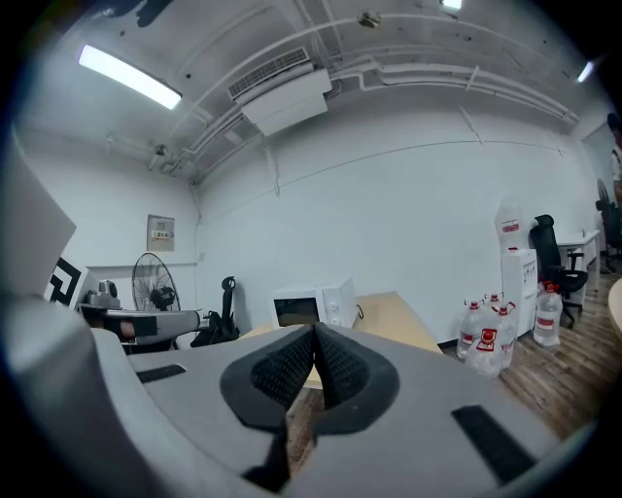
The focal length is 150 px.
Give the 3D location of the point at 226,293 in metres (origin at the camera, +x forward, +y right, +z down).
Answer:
(1.777, -1.150, 0.554)

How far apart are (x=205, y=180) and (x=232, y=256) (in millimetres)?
1813

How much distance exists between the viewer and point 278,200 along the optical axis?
1.874 m

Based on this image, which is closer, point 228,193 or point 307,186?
point 307,186

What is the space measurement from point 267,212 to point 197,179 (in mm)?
1925

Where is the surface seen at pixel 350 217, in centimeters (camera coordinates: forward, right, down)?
(155.8, 39.9, -36.9)

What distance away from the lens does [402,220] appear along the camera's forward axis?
137.4 cm

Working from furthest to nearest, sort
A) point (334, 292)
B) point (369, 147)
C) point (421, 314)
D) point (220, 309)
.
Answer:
point (220, 309), point (369, 147), point (421, 314), point (334, 292)

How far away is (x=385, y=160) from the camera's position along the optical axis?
1.436 metres

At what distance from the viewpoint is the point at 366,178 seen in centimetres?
150.6

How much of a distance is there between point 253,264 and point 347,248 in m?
1.283

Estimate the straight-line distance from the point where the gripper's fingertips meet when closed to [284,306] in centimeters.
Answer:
78.7

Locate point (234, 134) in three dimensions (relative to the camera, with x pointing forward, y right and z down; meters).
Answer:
(1.800, -1.224, -1.818)

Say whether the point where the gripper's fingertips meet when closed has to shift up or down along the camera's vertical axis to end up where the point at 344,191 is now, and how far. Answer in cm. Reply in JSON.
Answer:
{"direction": "up", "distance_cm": 73.4}

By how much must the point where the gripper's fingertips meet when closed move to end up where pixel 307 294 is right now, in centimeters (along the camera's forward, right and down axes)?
(64.9, -2.4, 16.9)

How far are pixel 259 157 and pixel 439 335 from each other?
3.332 m

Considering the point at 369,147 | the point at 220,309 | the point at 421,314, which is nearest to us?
the point at 421,314

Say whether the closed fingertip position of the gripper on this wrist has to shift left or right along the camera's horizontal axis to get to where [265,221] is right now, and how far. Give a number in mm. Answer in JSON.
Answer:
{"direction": "left", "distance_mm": 635}

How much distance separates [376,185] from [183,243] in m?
3.097

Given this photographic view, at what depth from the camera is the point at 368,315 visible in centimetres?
84.7

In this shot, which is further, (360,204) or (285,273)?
(285,273)

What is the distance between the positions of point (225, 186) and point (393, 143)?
8.527 feet

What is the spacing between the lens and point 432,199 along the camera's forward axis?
4.143 feet

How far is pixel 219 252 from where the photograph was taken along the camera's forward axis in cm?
222.0

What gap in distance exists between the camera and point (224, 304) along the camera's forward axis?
1734 mm

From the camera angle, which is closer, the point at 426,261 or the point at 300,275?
the point at 426,261

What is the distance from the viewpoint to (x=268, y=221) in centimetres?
191.2
